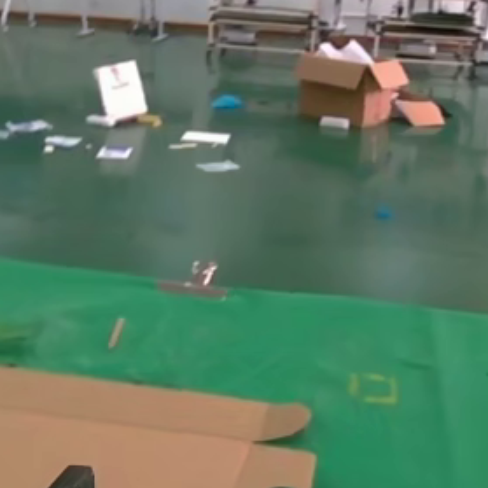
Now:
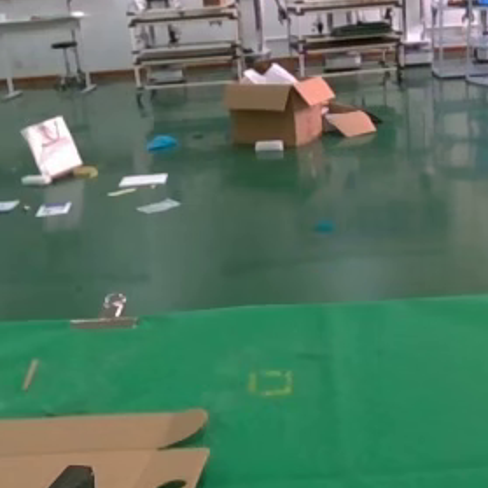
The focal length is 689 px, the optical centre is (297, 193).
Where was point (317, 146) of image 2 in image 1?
[382, 130]
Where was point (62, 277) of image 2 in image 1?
[114, 221]
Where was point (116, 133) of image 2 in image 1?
[180, 86]
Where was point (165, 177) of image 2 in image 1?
[227, 138]
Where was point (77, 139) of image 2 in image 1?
[145, 86]
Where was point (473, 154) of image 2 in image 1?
out of view
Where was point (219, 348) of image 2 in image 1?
[316, 339]
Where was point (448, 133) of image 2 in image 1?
out of view
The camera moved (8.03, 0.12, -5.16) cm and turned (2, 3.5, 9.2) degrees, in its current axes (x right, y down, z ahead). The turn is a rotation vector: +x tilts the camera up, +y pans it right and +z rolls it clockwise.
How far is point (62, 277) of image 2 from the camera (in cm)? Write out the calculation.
In image 1: (114, 221)
Lens distortion: small
With the camera's turn undone = (114, 221) rotated by (-2, -3.5, -9.2) degrees = (77, 279)
Parallax in x = 77 - 62 = 15 px
Pixels from centre = 77 - 297 = -220 px
Depth = (focal length * move right - pixels from centre * move ahead) / parallax = (689 * 8.03 - (-220) * (-5.16)) / 15 = (5532.67 - 1135.2) / 15 = 4397.47 / 15 = 293.2 cm
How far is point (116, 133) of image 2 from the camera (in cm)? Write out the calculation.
In image 1: (180, 86)
Lens distortion: small
With the camera's turn undone = (180, 86) rotated by (-2, -3.5, -9.2) degrees = (123, 133)
Parallax in x = 123 - 116 = 7 px, too small to triangulate
Depth: about 533.5 cm
